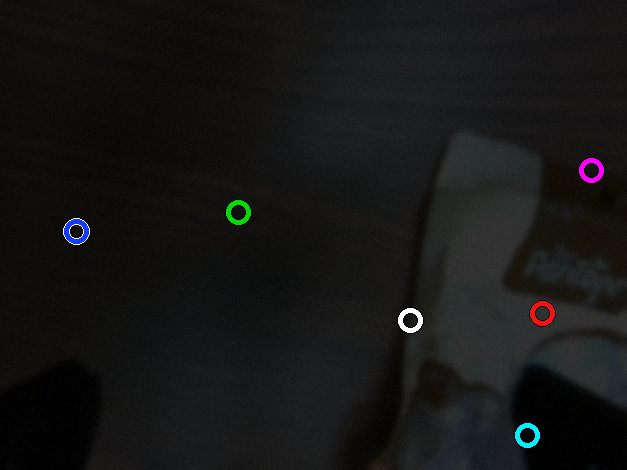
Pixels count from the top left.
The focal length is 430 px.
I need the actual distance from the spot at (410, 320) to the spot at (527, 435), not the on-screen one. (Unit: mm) 121 millimeters
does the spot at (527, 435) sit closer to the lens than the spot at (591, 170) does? yes
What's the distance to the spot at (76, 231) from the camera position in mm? 188 millimeters
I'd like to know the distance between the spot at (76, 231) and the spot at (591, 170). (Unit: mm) 239 millimeters
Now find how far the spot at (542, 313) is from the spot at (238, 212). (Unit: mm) 151 millimeters
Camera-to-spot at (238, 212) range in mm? 192 millimeters
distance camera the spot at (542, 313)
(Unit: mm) 205 millimeters
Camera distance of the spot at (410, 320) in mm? 213 millimeters
